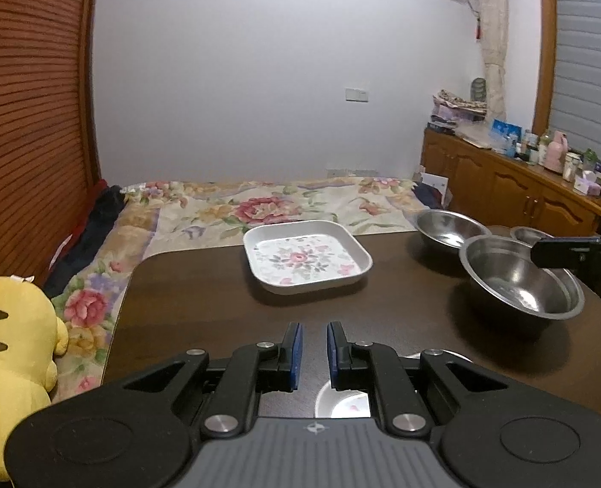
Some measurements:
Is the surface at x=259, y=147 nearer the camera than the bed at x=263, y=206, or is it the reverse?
bed at x=263, y=206
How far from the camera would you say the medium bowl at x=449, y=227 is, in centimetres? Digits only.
48.9
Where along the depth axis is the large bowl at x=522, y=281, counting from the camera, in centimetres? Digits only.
36.8
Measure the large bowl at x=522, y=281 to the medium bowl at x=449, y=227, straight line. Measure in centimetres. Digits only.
15.8
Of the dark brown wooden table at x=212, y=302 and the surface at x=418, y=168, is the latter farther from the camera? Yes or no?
Yes.
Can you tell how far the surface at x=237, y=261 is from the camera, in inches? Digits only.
16.7
